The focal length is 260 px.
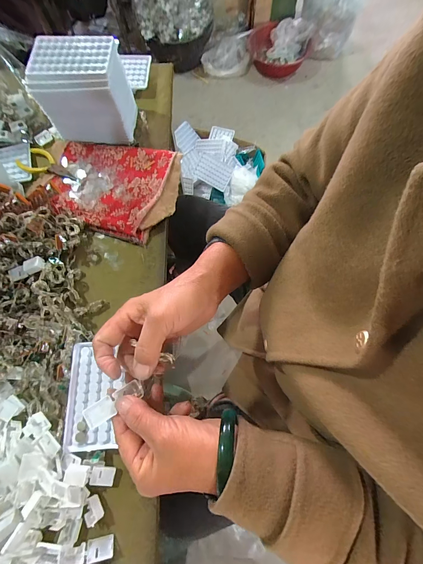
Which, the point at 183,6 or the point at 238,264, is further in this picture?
the point at 183,6

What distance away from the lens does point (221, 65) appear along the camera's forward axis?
1.500 m

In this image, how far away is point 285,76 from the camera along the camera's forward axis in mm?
1480

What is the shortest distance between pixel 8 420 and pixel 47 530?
0.132 m

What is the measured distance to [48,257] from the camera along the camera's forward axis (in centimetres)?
39.7

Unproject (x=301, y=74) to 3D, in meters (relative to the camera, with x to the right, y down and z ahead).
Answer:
(0.490, -1.135, 1.450)

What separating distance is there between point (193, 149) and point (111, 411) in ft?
3.135

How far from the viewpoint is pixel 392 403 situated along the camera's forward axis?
180mm

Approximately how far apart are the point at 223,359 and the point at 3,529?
0.773 meters

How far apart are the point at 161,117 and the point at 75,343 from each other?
0.424 m

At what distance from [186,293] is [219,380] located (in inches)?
33.19

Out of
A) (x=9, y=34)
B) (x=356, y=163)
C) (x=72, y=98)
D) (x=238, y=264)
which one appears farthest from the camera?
(x=9, y=34)

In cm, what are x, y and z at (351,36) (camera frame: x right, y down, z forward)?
(76.5, -134.3, 145.0)

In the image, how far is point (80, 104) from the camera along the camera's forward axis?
1.371 ft

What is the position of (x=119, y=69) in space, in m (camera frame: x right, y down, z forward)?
(-0.148, -0.343, 0.427)

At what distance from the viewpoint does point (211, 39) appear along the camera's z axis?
1453 mm

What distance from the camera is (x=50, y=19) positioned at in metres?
1.171

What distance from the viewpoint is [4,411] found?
1.089 ft

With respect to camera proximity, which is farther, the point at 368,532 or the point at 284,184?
the point at 284,184

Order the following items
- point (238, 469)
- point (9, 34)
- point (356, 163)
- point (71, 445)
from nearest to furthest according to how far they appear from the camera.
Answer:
1. point (356, 163)
2. point (238, 469)
3. point (71, 445)
4. point (9, 34)

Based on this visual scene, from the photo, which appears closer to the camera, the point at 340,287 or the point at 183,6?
the point at 340,287

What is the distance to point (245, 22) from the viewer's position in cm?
154.3

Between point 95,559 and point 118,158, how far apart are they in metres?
0.544
